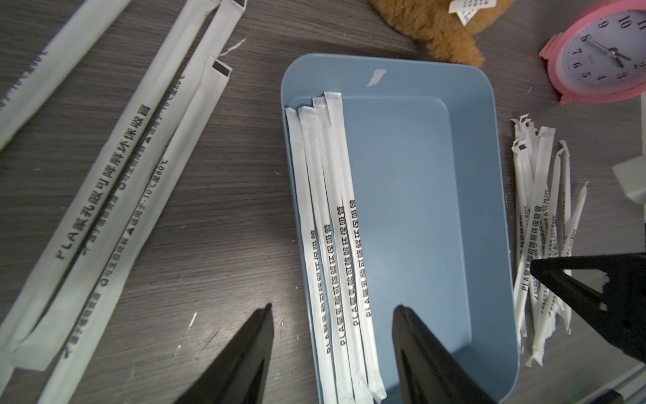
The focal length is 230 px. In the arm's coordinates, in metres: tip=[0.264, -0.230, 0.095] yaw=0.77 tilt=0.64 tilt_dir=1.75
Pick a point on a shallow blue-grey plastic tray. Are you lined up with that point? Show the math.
Shallow blue-grey plastic tray: at (420, 121)
Going straight down, the gripper lands at: (287, 273)
Offset right in the picture ≈ 0.123 m
Offset up in the picture ≈ 0.121 m
Picture right, in the arm's axes = (cos(yaw), sin(yaw)) = (cos(0.77), sin(0.77)) = (0.718, 0.696)
Picture up, in the arm's axes = (-sin(yaw), cos(yaw)) = (-0.696, 0.718)
Move = offset right × picture right + offset up × picture up = 0.123 × (0.718, 0.696) + 0.121 × (-0.696, 0.718) = (0.004, 0.172) m
Goal = tip + move = (0.264, -0.230) + (0.004, 0.172) = (0.268, -0.058) m
Distance to move = √(0.004² + 0.172²) = 0.172 m
Lined up (within 0.02 m)? 0.172 ≥ 0.02, so no
